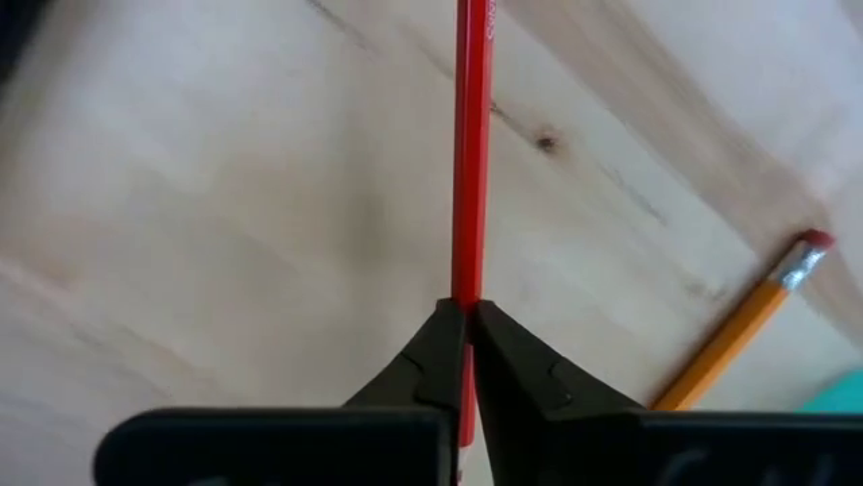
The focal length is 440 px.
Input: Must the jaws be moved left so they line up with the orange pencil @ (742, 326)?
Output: No.
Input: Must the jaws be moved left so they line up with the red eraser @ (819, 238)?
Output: No.
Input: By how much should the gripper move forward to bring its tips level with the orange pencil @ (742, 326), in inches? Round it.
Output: About 1 inch.
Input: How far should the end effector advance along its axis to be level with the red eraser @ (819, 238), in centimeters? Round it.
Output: About 3 centimeters.
